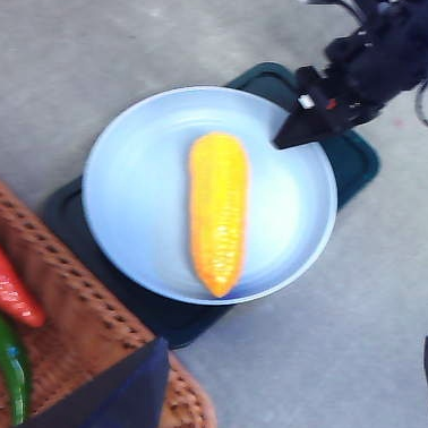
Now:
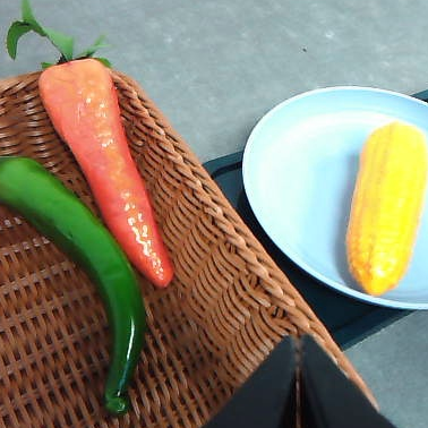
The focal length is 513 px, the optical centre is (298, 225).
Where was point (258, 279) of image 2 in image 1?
[107, 323]
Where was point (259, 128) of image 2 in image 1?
[95, 153]
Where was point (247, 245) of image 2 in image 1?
[95, 295]
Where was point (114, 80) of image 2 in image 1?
out of view
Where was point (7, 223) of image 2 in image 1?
out of view
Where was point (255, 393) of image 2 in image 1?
on the gripper
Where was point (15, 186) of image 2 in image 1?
out of view
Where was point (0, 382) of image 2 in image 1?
out of view
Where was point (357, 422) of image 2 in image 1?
on the gripper
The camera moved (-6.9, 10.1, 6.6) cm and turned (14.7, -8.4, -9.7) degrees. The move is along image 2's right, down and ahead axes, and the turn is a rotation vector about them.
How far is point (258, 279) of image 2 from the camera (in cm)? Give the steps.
Match in image 1: (107, 323)
Lens distortion: small
Corrected for the turn = (107, 323) rotated by (-14.7, 8.4, 9.7) degrees = (152, 431)
Disparity in y = 431 - 279 = 152 px
Pixels from centre = 431 - 225 = 206 px
Depth = (focal length * move down - pixels from centre * move ahead) / disparity = (513 * 10.1 - 206 * 6.6) / 152 = (5181.3 - 1359.6) / 152 = 3821.7 / 152 = 25.1 cm
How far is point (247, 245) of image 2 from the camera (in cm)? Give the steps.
Match in image 1: (95, 295)
Lens distortion: small
Corrected for the turn = (95, 295) rotated by (-14.7, 8.4, 9.7) degrees = (148, 399)
Disparity in y = 399 - 245 = 154 px
Pixels from centre = 399 - 225 = 174 px
Depth = (focal length * move down - pixels from centre * move ahead) / disparity = (513 * 10.1 - 174 * 6.6) / 154 = (5181.3 - 1148.4) / 154 = 4032.9 / 154 = 26.2 cm
